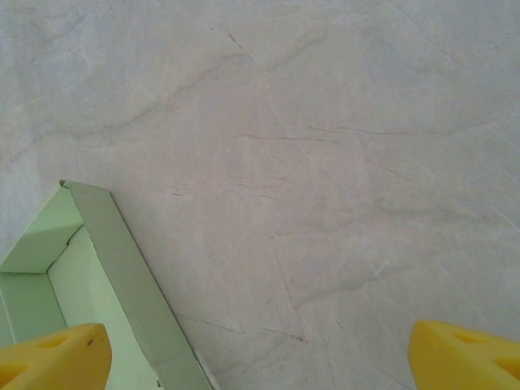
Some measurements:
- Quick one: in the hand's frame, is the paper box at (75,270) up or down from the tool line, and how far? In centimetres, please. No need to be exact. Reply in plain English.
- The gripper should go 10 cm down.
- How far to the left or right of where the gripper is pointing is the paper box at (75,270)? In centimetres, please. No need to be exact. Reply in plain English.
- It's 15 cm to the left.
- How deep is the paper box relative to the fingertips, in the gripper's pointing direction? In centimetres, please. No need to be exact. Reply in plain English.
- Around 17 cm to go.
